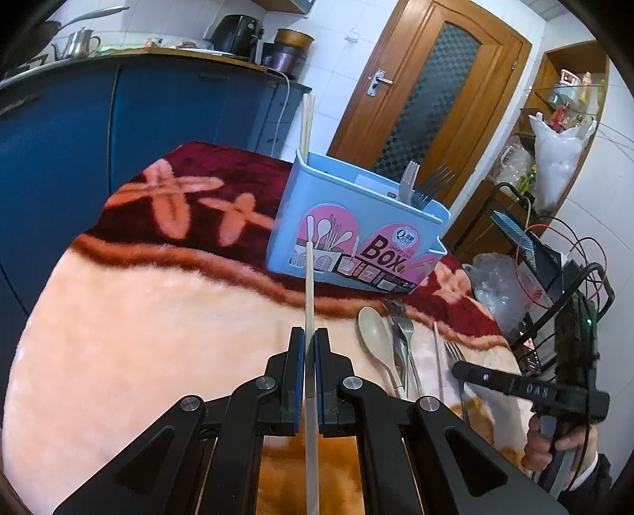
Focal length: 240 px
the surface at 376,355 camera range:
19 centimeters
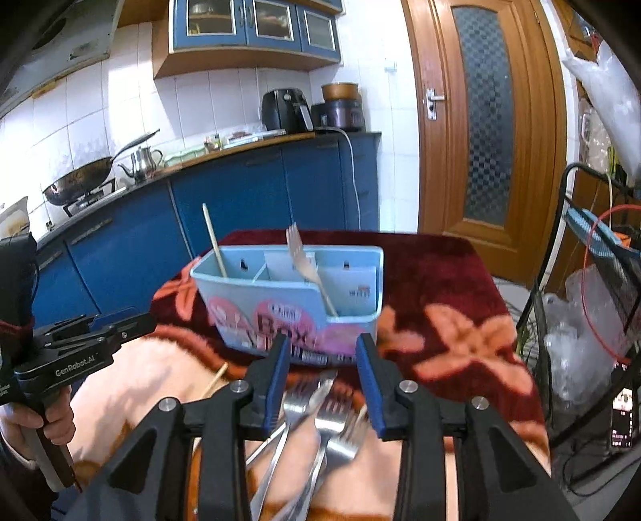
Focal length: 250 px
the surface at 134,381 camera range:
23 centimeters
